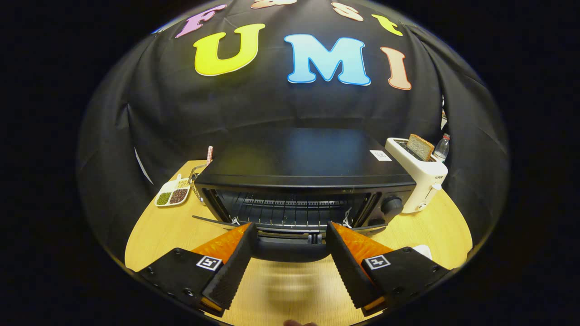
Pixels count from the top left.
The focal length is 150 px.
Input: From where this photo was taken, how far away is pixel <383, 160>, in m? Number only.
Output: 0.206
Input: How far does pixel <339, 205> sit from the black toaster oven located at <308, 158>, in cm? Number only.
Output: 17.1
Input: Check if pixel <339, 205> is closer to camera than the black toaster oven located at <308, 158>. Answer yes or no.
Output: No
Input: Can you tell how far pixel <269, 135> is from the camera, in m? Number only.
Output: 0.321
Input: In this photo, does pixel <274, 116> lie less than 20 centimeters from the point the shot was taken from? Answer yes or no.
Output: No
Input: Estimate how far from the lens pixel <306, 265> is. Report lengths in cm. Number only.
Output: 21.0
